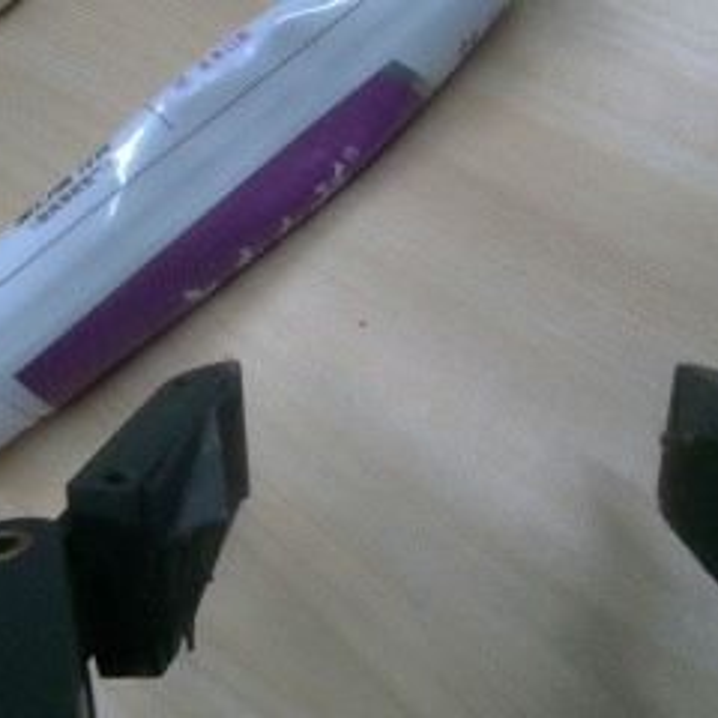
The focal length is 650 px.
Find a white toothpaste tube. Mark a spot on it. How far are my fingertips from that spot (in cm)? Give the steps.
Where the fingertips would meet: at (445, 396), depth ≈ 11.2 cm
White toothpaste tube: at (273, 118), depth ≈ 13.7 cm
Forward = object depth − fingertip depth = 13.7 − 11.2 = 2.5 cm
Right of the fingertips ≈ -3.4 cm
Down from the fingertips ≈ -5.7 cm
Total distance = √(forward² + right² + down²) = √(2.5² + (-3.4)² + (-5.7)²) = 7.1 cm
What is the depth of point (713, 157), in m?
0.154
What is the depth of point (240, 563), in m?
0.125
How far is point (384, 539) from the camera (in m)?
0.125
